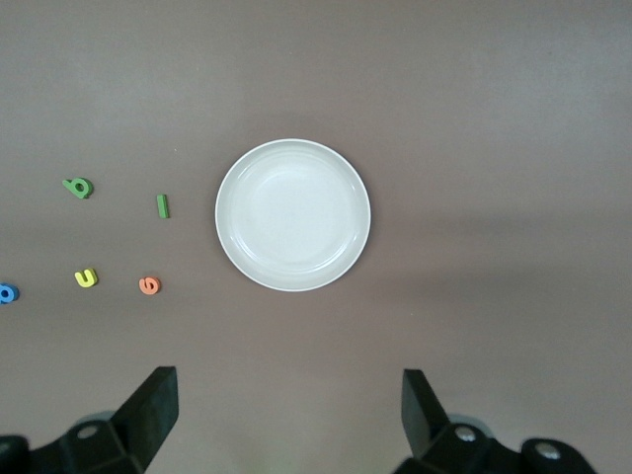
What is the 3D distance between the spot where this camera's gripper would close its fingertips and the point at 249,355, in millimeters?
433

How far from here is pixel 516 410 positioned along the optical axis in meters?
0.591

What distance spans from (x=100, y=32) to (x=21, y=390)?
541 mm

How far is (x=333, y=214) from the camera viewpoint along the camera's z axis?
50.9cm

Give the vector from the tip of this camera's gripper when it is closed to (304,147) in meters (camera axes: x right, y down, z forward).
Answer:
(-0.006, -0.173, 0.314)

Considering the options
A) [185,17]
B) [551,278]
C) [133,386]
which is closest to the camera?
[185,17]

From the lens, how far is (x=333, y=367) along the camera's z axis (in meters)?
0.574

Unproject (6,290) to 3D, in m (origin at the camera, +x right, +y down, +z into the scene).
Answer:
(-0.443, 0.074, 0.538)

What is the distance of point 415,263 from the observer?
531mm

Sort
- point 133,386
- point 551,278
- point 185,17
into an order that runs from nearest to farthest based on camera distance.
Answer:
point 185,17 → point 551,278 → point 133,386

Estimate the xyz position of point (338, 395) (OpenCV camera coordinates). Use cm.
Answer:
(3.0, 24.2, 58.7)

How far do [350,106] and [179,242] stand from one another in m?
0.292

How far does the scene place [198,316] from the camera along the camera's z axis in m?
0.555

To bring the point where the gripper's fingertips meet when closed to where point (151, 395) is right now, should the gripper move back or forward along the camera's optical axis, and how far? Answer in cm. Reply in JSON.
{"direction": "back", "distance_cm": 3.7}

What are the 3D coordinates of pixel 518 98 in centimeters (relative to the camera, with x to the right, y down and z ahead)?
(25.1, -17.6, 47.5)

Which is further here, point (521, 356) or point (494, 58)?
point (521, 356)

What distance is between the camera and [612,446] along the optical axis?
60.7 centimetres

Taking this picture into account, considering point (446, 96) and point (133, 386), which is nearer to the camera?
point (446, 96)

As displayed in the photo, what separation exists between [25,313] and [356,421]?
0.524 meters

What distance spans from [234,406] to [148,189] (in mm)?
353

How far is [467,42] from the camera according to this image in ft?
1.508

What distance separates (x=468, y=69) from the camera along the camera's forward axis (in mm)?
467

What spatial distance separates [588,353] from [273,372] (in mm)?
473

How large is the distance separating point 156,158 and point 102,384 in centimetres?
36.4

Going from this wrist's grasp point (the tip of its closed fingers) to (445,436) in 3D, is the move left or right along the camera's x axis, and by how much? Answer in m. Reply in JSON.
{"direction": "right", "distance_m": 0.046}

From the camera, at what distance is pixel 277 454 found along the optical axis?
61.7 centimetres

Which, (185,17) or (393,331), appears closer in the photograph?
(185,17)
